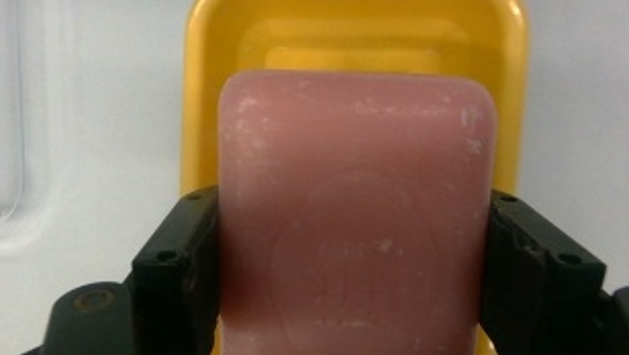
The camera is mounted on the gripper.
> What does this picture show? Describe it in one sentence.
A black gripper holds a pink, rounded block that looks like a bar of soap above a yellow tray on a pale surface.
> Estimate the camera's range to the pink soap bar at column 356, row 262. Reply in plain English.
Measured from the camera, the pink soap bar at column 356, row 262 is 7.3cm away.
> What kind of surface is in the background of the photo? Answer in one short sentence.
The background is a plain, pale whitish-grey surface.
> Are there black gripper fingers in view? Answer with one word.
Yes
